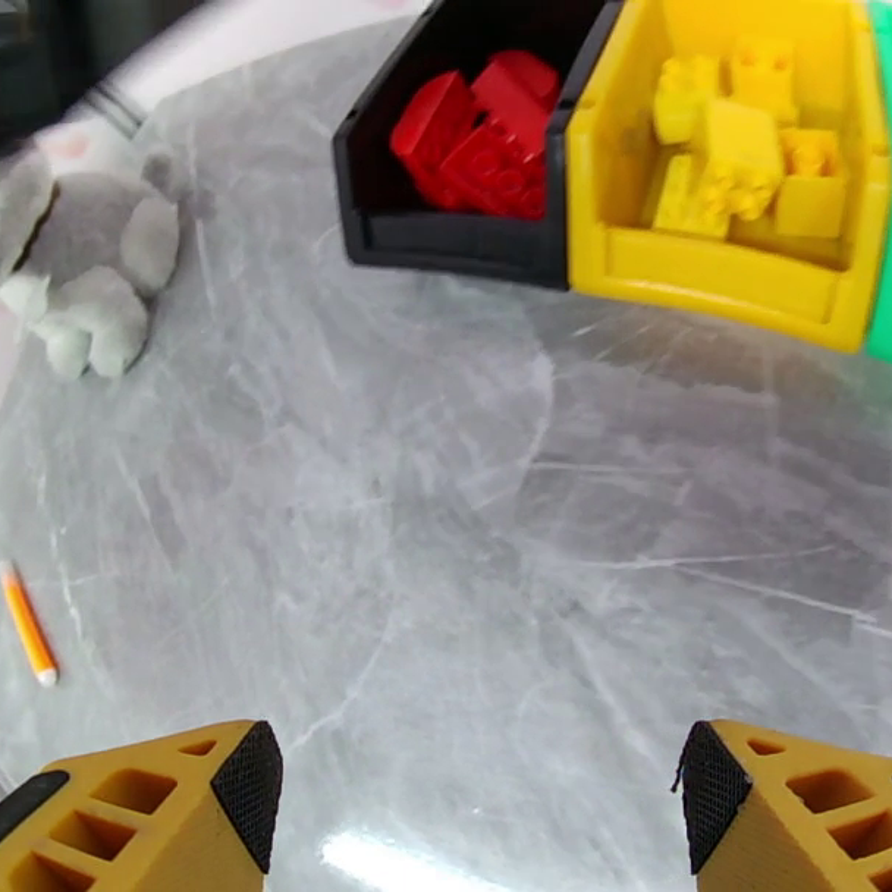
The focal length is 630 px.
Prompt: tool tip to the black bin at (392, 228), distance please
Response: about 9.7 inches

Prompt: Determine how far the end effector tips are from the yellow container at (807, 289).
Response: about 7.5 inches

Prompt: Find the left/right offset of the husky plush at (74, 248) relative to the tips of the gripper.
Response: 10.6 inches left

Prompt: How far forward of the tool tip is the husky plush at (74, 248), along the tool axis?
Response: about 11.6 inches

Prompt: In the picture from the camera on the wrist, what's the up/down difference between the husky plush at (74, 248) and the gripper's direction line?
Response: 2.1 inches up

